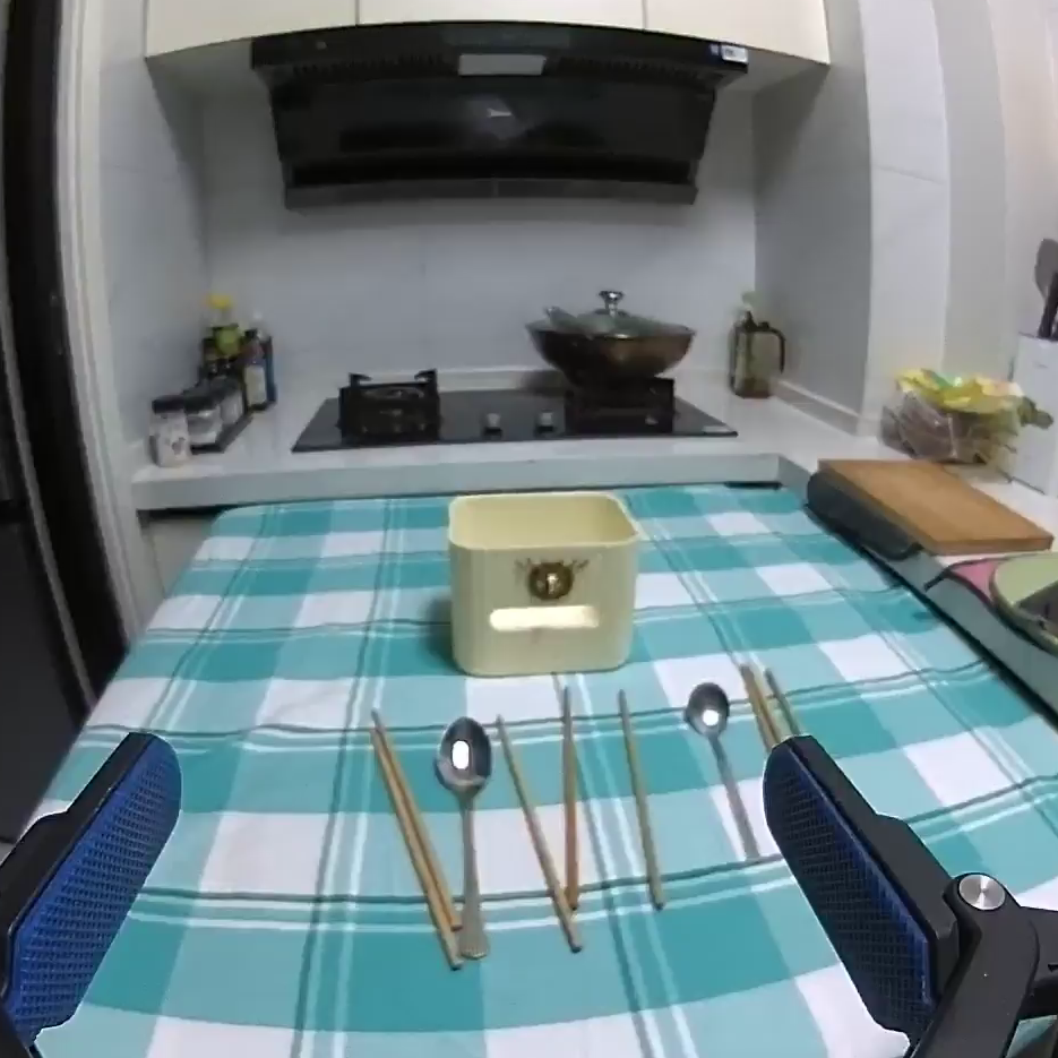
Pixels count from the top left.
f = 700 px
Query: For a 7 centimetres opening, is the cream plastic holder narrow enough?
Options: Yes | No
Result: No
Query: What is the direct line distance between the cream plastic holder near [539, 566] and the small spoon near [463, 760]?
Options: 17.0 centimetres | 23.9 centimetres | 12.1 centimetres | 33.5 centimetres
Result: 17.0 centimetres
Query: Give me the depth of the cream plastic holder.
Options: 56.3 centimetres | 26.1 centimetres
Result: 56.3 centimetres
